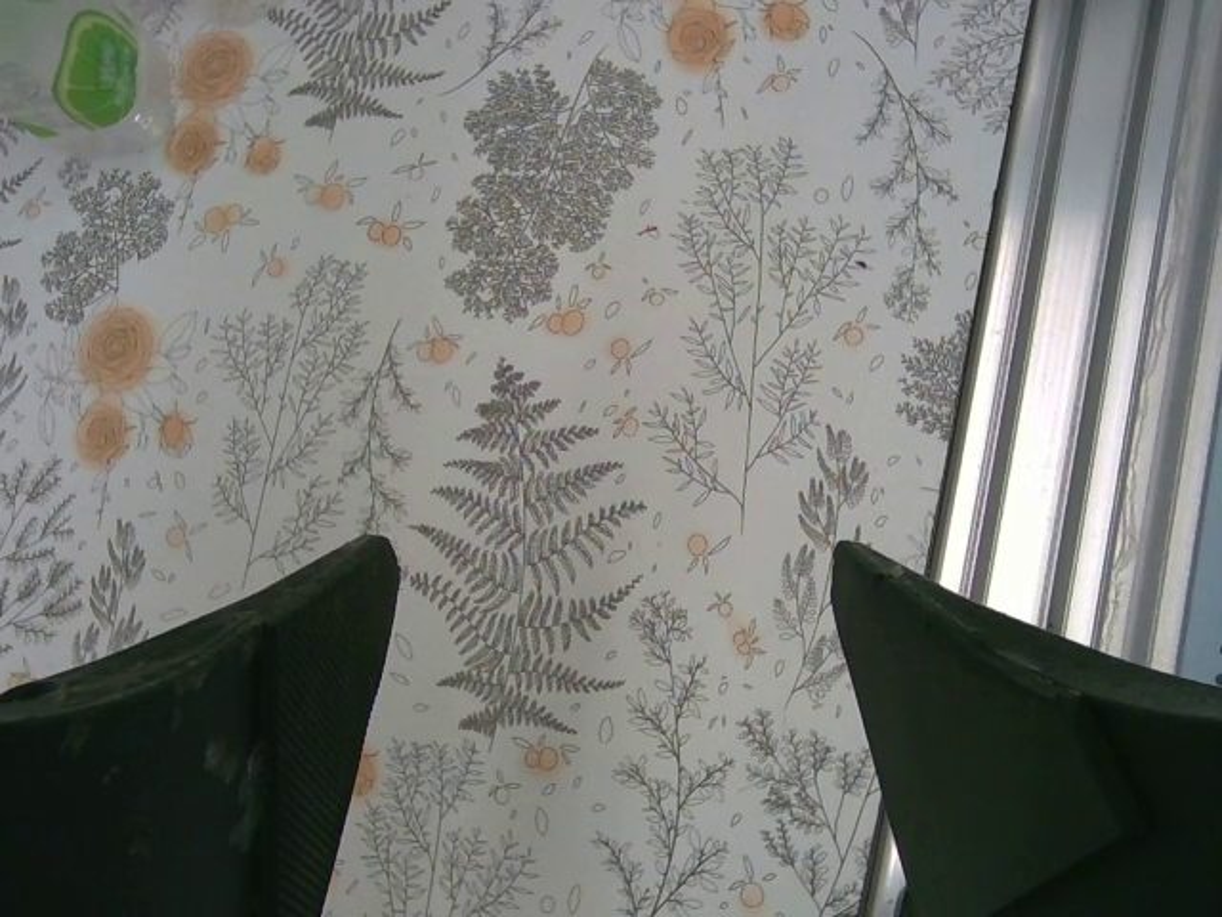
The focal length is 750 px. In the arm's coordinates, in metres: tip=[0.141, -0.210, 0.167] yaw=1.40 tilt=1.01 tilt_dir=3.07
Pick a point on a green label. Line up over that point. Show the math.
Green label: pixel (96, 77)
Going straight down, the gripper lands at: (675, 558)
Offset right in the image ≈ -0.233 m
Offset up in the image ≈ 0.197 m
Image right, in the arm's axes = (cos(yaw), sin(yaw)) = (cos(1.40), sin(1.40)) = (0.170, 0.985)
Image up, in the arm's axes = (-sin(yaw), cos(yaw)) = (-0.985, 0.170)
Move = offset right * image right + offset up * image up = -0.233 * (0.170, 0.985) + 0.197 * (-0.985, 0.170) = (-0.234, -0.196) m
Target = tip + move = (0.141, -0.210) + (-0.234, -0.196) = (-0.093, -0.406) m
Distance to move = sqrt((-0.234)^2 + (-0.196)^2) = 0.305 m
Lined up before moving (within 0.02 m)? 0.305 >= 0.02, so no
